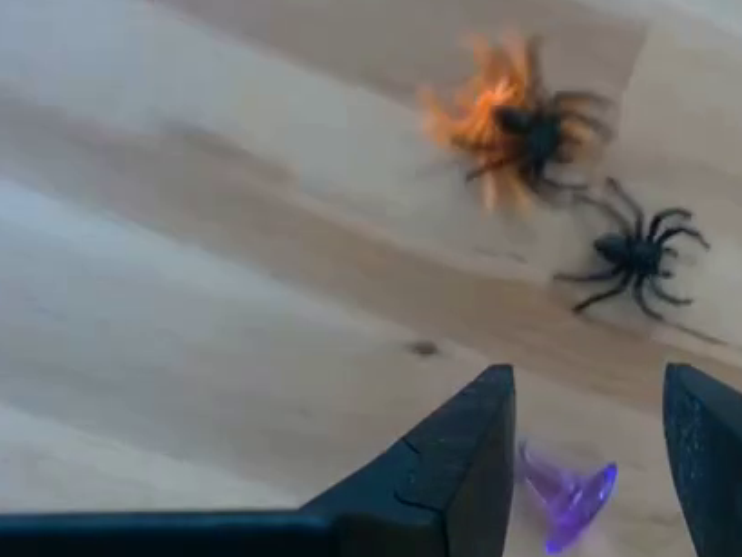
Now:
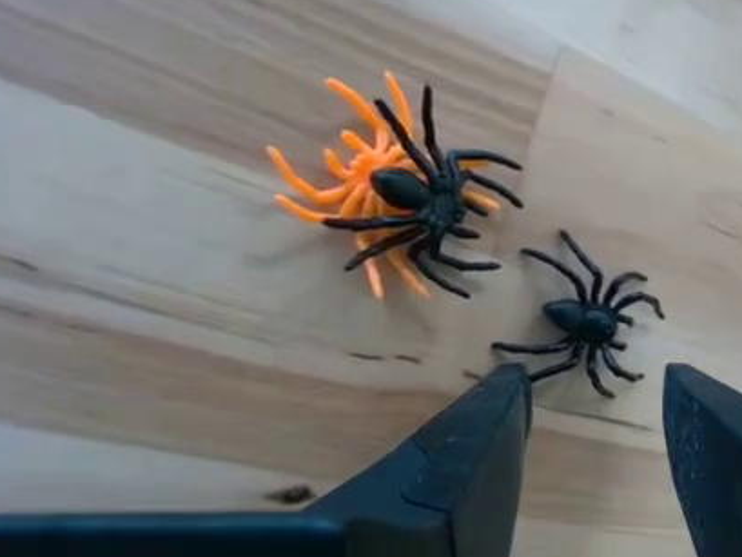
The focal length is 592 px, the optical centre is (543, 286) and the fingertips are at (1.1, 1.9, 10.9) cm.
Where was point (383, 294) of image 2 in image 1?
[495, 204]
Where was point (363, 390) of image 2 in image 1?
[480, 278]
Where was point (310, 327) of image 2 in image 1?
[443, 224]
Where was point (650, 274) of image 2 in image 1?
[698, 210]
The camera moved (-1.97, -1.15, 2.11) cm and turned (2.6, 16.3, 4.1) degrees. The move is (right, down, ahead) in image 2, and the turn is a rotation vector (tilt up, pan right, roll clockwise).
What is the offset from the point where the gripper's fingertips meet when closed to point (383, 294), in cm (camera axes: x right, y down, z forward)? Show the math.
In image 1: (495, 204)
Lens distortion: small
Without the rotation = (495, 204) rotated by (-2.6, -16.3, -4.1) degrees = (312, 237)
Shift in x = 312 - 383 = -71 px
Pixels from centre = 312 - 543 = -231 px
Depth = (focal length * move right - pixels from centre * move ahead) / shift = (592 * (-1.97) - (-231) * 2.11) / (-71) = (-1166.24 - (-487.41)) / (-71) = -678.83 / (-71) = 9.6 cm
Right of the camera = (x - centre x) * depth / focal length = (383 - 543) * 9.6 / 592 = -2.6 cm
Down from the camera = (y - centre y) * depth / focal length = (294 - 286) * 9.6 / 592 = 0.1 cm
From the fingertips = (right, down, depth) - fingertips = (-2.6, 0.1, 9.6) - (1.1, 1.9, 10.9) = (-3.7, -1.8, -1.3) cm
Between the fingers? no
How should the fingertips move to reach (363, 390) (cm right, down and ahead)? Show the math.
In image 1: (480, 278)
Lens distortion: small
Without the rotation = (480, 278) rotated by (-2.6, -16.3, -4.1) degrees = (300, 317)
Shift in y = 317 - 390 = -73 px
Pixels from centre = 317 - 286 = 31 px
Depth = (focal length * move down - pixels from centre * move ahead) / shift = (592 * (-1.15) - 31 * 2.11) / (-73) = (-680.8 - 65.41) / (-73) = -746.21 / (-73) = 10.2 cm
Right of the camera = (x - centre x) * depth / focal length = (363 - 543) * 10.2 / 592 = -3.1 cm
Down from the camera = (y - centre y) * depth / focal length = (390 - 286) * 10.2 / 592 = 1.8 cm
From the fingertips = (right, down, depth) - fingertips = (-3.1, 1.8, 10.2) - (1.1, 1.9, 10.9) = (-4.2, -0.1, -0.7) cm
Between the fingers? maybe
